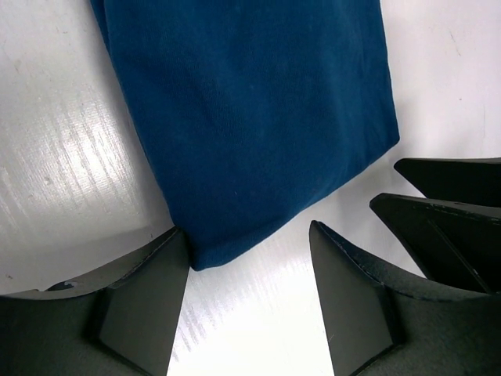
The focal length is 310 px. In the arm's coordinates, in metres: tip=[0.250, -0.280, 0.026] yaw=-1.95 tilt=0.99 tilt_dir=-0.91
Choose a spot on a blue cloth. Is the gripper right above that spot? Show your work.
Blue cloth: at (260, 101)
Going straight down, the gripper lands at: (240, 231)
Error right in the image ≈ 0.007 m
Error up in the image ≈ 0.062 m
Image right, in the arm's axes = (cos(yaw), sin(yaw)) = (cos(-1.95), sin(-1.95)) = (-0.370, -0.929)
Image up, in the arm's axes = (-sin(yaw), cos(yaw)) = (0.929, -0.370)
Move = error right × image right + error up × image up = 0.007 × (-0.370, -0.929) + 0.062 × (0.929, -0.370) = (0.055, -0.029) m
Target = tip + move = (0.250, -0.280) + (0.055, -0.029) = (0.305, -0.309) m
Distance to move = √(0.055² + (-0.029)²) = 0.062 m
Lined up (within 0.02 m)? 0.062 ≥ 0.02, so no
